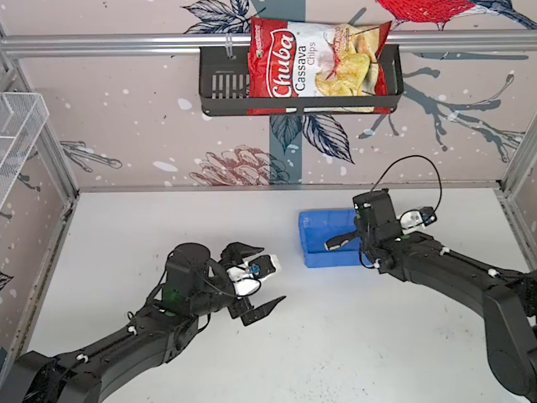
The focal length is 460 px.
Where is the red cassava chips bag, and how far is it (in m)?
(289, 58), 0.891 m
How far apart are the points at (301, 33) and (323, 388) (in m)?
0.678
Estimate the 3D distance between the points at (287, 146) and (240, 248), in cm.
47.0
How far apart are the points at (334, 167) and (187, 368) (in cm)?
63.5
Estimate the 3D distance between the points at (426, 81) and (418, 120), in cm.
11.0
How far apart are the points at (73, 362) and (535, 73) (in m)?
1.092
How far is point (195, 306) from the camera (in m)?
0.720
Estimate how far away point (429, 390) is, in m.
0.885
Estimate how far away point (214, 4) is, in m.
0.918
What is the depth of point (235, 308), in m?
0.792
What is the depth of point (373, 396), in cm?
88.2
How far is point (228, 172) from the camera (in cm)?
124.3
